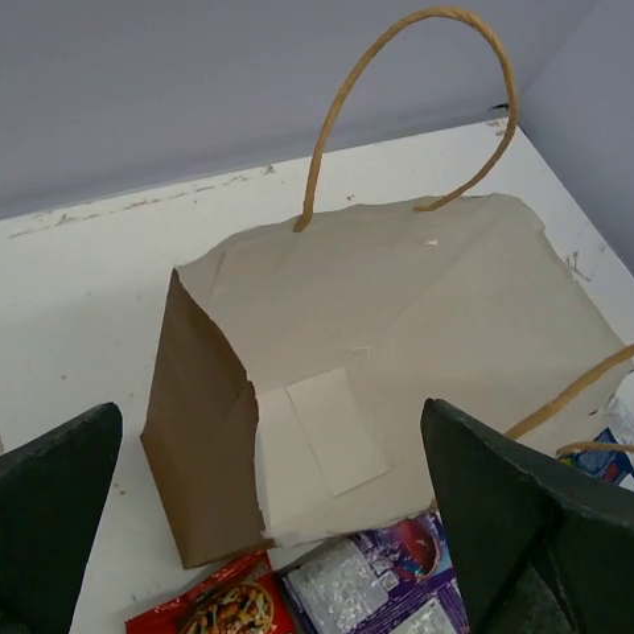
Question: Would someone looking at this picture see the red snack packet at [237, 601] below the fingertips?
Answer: yes

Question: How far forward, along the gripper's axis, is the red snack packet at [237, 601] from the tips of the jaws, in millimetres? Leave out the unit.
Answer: 16

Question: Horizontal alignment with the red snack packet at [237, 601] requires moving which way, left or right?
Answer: left

